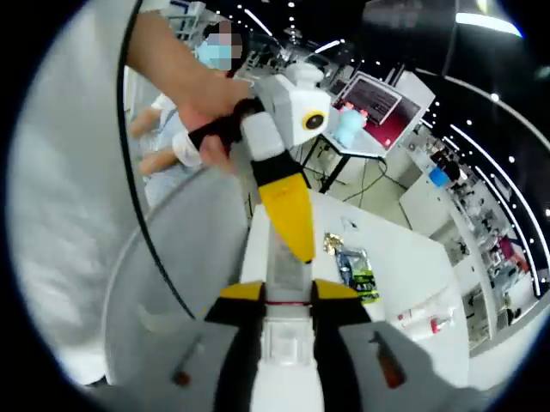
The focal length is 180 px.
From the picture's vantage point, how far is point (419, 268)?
529 mm

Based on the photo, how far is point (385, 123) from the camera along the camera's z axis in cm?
53.5

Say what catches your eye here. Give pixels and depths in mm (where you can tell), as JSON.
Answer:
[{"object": "clear bottle", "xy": [286, 261]}, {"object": "white table", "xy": [404, 258], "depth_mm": 527}]

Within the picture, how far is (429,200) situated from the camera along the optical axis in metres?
2.15

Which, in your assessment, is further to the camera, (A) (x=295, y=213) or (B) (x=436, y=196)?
(B) (x=436, y=196)

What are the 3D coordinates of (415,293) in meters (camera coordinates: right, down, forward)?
(0.432, 0.309, 0.430)

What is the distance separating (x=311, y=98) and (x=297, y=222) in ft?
0.39

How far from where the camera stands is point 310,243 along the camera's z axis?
0.10 meters

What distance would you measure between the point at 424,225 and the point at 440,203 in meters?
0.43

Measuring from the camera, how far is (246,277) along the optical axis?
0.29 m

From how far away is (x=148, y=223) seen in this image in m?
0.14

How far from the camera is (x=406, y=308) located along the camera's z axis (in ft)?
1.23

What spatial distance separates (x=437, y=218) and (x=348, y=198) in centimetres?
150.7

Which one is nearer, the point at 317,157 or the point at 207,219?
the point at 207,219

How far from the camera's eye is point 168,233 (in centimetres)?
16.2

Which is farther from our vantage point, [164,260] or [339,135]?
[339,135]

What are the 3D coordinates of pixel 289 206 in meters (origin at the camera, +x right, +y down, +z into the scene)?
(0.001, 0.003, 0.100)

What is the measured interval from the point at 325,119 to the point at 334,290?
0.516ft
